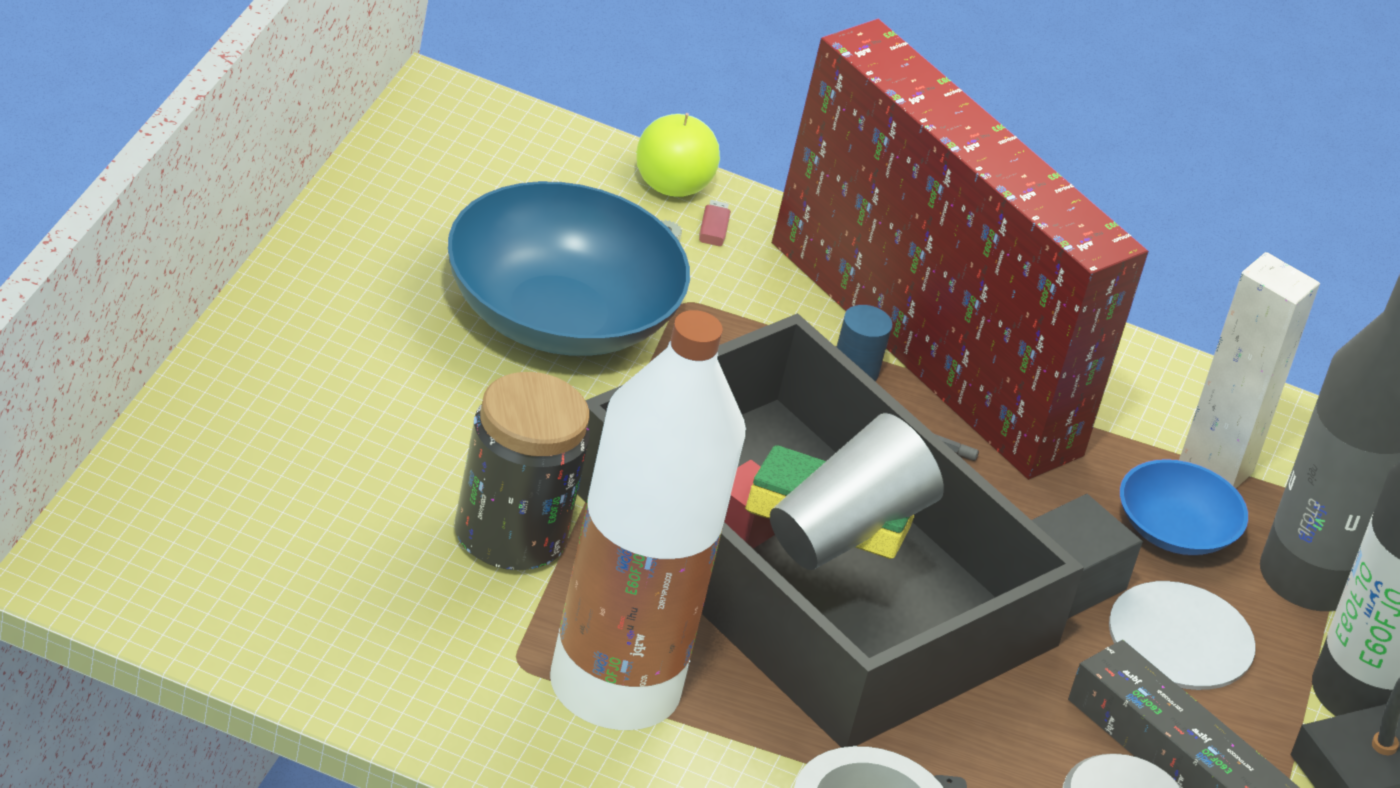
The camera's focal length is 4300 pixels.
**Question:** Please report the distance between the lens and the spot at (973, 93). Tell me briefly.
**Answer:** Approximately 473 cm.

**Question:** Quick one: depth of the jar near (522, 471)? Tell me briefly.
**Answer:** 285 cm or so.

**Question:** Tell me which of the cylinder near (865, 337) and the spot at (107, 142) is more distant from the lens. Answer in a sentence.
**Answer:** The spot at (107, 142) is farther.

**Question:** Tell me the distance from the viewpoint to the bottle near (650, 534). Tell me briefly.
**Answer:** About 271 cm.

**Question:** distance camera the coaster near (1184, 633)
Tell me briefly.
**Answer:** Looks like 298 cm.

